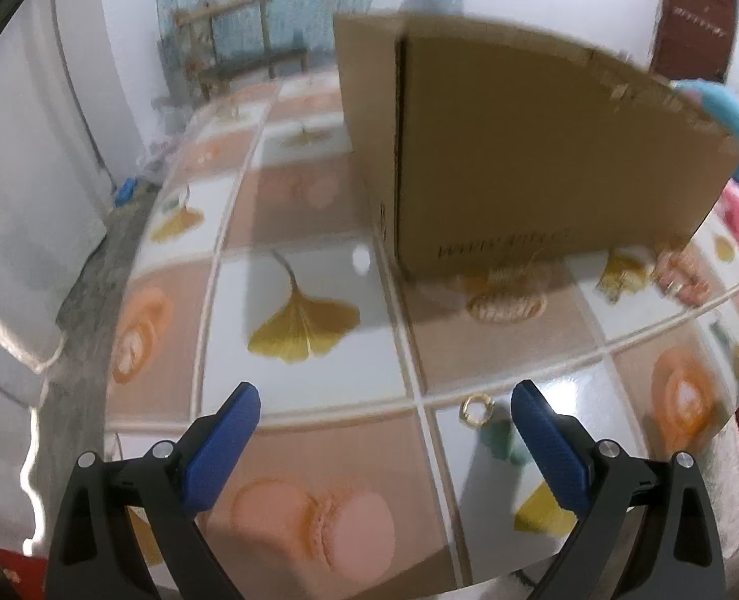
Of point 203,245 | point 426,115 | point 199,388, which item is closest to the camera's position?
point 426,115

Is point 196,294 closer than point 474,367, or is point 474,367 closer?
point 474,367

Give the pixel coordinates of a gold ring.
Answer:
(476, 410)

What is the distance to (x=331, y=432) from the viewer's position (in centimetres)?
11.2

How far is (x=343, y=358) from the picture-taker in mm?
131

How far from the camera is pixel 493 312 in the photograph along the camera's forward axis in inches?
5.51

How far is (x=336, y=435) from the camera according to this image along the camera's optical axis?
0.366 ft

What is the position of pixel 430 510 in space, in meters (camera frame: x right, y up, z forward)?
(0.021, -0.075, 0.092)

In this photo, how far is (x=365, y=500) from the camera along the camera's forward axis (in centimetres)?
9.6

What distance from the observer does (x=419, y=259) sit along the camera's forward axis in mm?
139

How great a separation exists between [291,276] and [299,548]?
0.415 ft

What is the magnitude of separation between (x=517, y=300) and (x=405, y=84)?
0.369ft

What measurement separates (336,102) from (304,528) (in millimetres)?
378

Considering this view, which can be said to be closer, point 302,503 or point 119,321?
point 302,503

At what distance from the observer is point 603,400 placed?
0.108 meters

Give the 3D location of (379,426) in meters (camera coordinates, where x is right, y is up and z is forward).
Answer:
(0.003, -0.048, 0.113)

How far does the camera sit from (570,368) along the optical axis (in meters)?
0.120

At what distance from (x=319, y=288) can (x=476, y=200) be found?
0.276 ft
